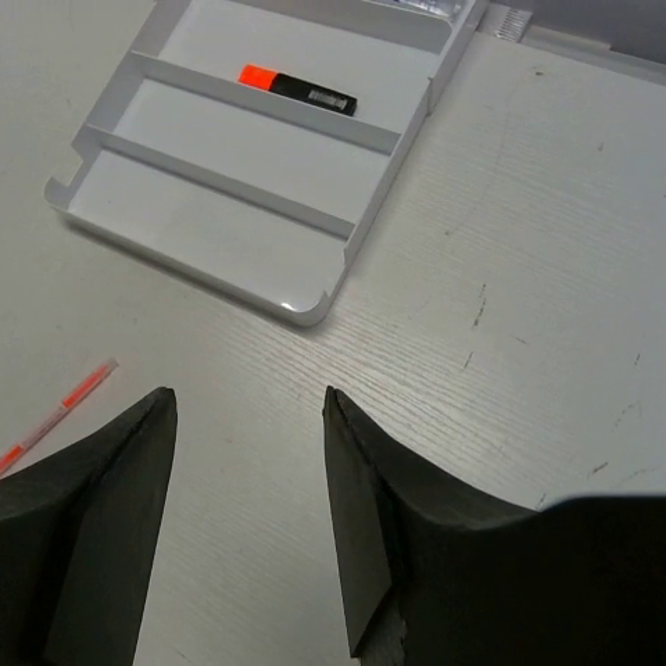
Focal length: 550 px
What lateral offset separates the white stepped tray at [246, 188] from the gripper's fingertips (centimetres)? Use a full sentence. Compared with the fingertips, the white stepped tray sits off to the side by 1.7 centimeters left.
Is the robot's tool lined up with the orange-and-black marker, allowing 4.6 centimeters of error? nope
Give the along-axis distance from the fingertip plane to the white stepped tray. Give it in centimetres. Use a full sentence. The axial distance from the jaws to the white stepped tray is 29.3 centimeters.
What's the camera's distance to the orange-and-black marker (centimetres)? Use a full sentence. The estimated depth of the orange-and-black marker from the camera is 46.1 centimeters.
